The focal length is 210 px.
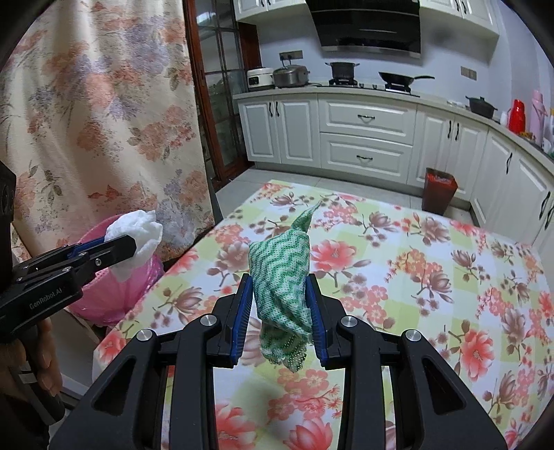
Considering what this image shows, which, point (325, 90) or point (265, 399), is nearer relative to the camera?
point (265, 399)

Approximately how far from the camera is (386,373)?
0.19m

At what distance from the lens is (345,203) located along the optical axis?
18.01 inches

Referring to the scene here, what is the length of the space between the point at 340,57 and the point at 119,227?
7.177 ft

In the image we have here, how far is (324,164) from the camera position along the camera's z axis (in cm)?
172.0

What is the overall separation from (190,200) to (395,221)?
0.61m

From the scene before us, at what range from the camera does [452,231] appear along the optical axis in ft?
1.12

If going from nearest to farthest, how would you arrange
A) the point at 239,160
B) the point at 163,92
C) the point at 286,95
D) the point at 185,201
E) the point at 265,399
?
the point at 265,399
the point at 163,92
the point at 185,201
the point at 286,95
the point at 239,160

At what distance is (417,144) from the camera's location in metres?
1.22

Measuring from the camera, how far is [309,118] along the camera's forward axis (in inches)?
59.97

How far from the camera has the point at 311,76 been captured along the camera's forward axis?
1.71m

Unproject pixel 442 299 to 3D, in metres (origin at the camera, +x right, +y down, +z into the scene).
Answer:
(0.249, 0.108, 0.240)

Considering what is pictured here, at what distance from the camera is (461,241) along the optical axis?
0.32m

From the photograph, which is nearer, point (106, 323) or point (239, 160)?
point (106, 323)

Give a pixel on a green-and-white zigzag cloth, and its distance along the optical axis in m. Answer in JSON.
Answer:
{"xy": [280, 273], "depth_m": 0.114}

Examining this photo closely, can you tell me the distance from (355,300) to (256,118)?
185.4cm

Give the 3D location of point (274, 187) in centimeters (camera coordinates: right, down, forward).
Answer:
(-1.0, -10.6, 54.4)

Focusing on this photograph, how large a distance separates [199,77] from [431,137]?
1904mm
